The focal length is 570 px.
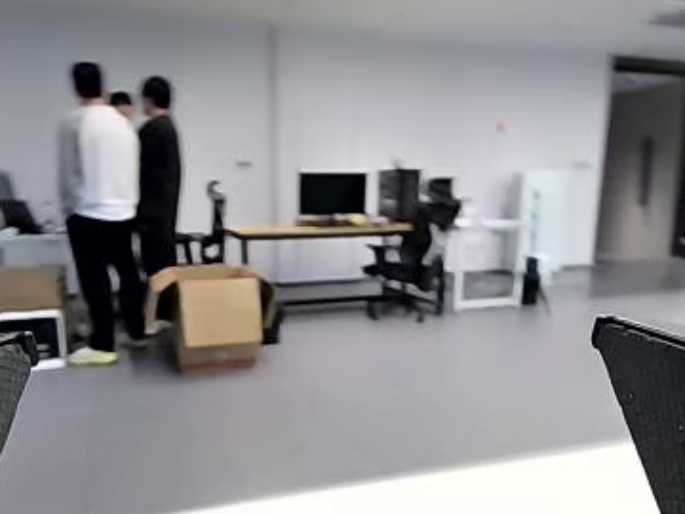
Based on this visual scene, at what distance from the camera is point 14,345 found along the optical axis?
87mm

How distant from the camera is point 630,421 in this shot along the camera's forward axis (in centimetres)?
9.7

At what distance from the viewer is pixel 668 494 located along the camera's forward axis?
8.5 centimetres

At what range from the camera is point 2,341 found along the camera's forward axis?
85 mm

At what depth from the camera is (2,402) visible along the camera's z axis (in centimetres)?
8.1

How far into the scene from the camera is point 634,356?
0.094 meters
